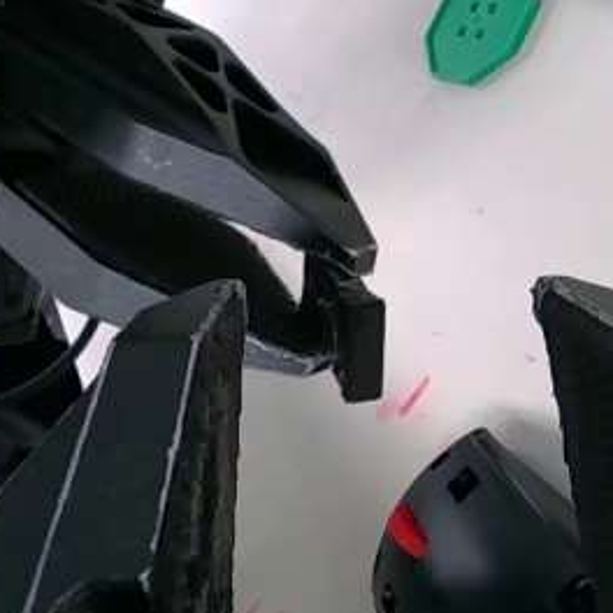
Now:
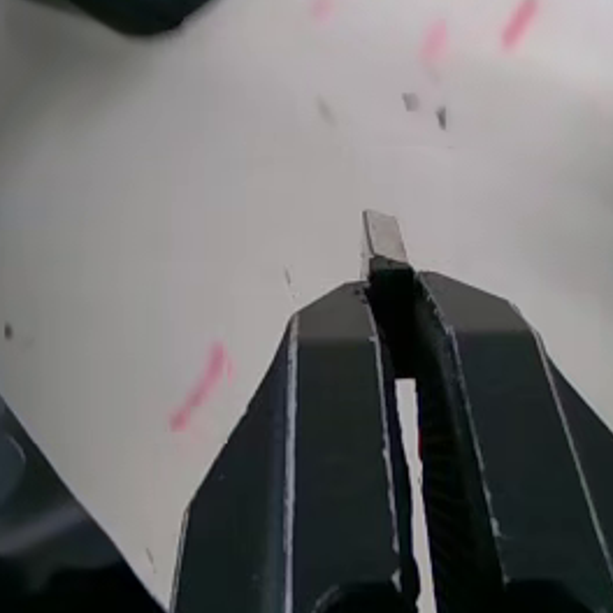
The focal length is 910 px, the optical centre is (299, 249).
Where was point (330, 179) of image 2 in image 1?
out of view
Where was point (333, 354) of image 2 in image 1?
on the gripper
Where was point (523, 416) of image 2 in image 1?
on the gripper
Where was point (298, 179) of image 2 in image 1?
out of view
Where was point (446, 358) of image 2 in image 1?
on the gripper
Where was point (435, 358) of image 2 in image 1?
on the gripper
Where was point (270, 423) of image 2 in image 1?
on the gripper
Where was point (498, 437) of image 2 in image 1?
on the gripper
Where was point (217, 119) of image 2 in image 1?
out of view
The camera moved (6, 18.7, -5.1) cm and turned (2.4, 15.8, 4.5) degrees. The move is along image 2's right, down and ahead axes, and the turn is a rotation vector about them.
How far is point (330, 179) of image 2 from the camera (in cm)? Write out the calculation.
Match in image 1: out of view, so can't triangulate
Depth ≈ 19.0 cm
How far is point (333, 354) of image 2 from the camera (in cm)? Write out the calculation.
Match in image 1: it moves with the camera, so can't triangulate
Depth ≈ 7.8 cm
